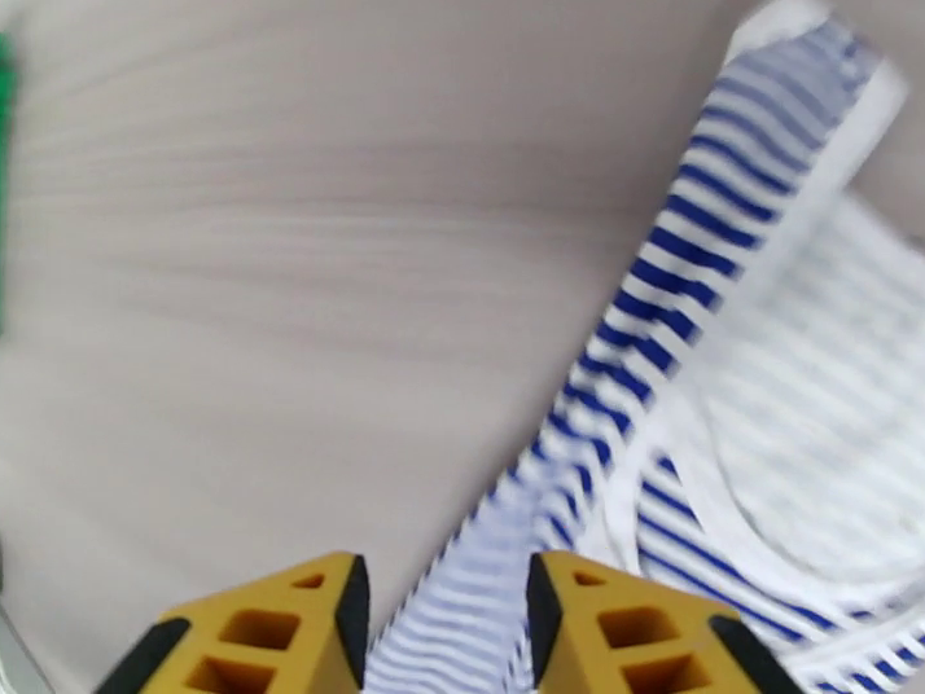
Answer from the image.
1. Give the end-effector-frame move to the striped shirt @ (746, 334), all three parts.
Right 7.8 centimetres, up 1.5 centimetres, forward 6.0 centimetres
